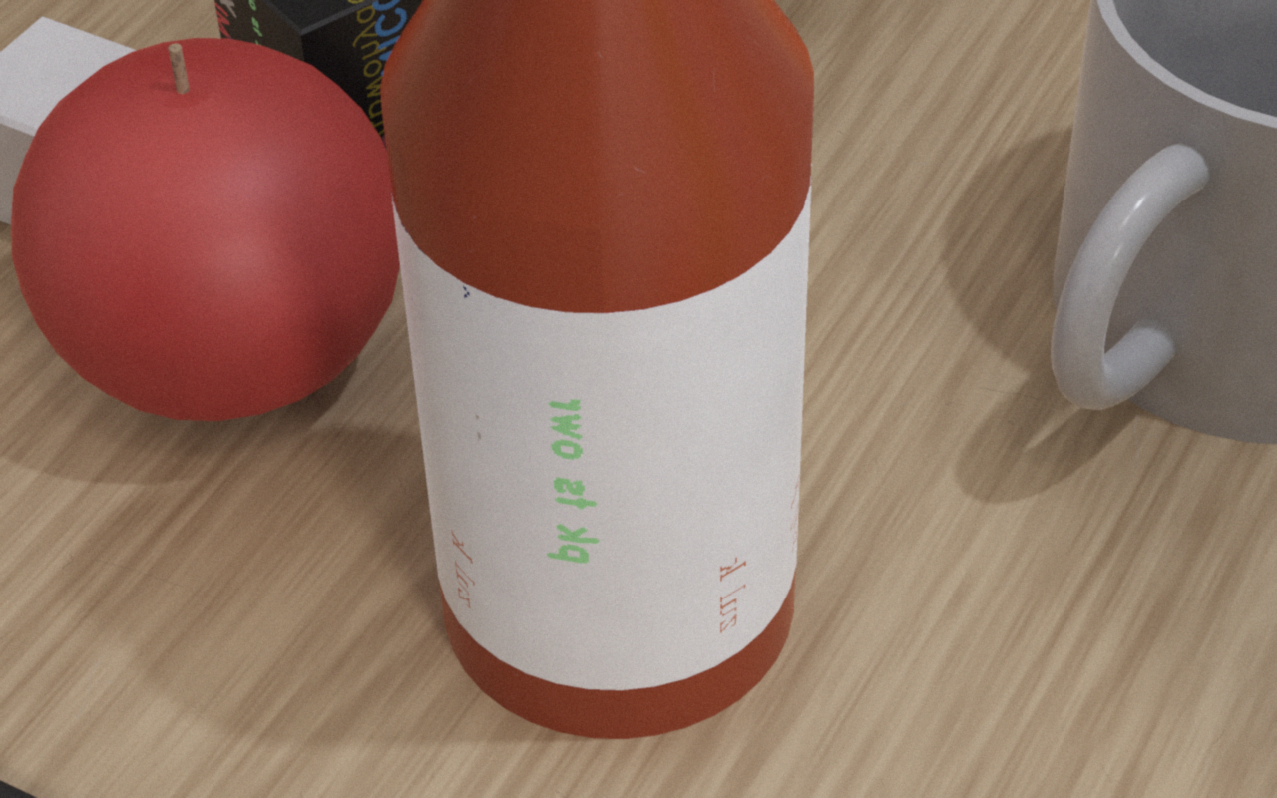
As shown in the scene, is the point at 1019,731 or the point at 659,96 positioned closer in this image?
the point at 659,96

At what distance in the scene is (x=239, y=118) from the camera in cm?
47.3

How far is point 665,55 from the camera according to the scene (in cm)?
36.1

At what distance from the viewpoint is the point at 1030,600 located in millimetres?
478

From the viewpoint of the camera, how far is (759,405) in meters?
0.409

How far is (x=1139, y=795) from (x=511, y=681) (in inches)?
4.56

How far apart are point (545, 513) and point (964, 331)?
0.148 m

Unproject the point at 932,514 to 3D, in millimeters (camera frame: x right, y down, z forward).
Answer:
(59, 23, 494)

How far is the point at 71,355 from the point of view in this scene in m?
0.486

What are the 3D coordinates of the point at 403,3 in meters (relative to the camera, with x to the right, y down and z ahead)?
(-0.052, -0.087, 0.546)

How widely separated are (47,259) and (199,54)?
2.00 inches

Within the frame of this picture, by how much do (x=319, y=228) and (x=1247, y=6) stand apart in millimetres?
205

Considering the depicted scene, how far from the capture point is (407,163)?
0.377 metres

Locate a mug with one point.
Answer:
(1209, 230)

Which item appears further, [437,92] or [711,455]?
[711,455]

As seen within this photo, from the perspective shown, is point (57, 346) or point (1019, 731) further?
point (57, 346)

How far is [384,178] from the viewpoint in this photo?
0.492 m

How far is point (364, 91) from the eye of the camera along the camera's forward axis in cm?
55.4
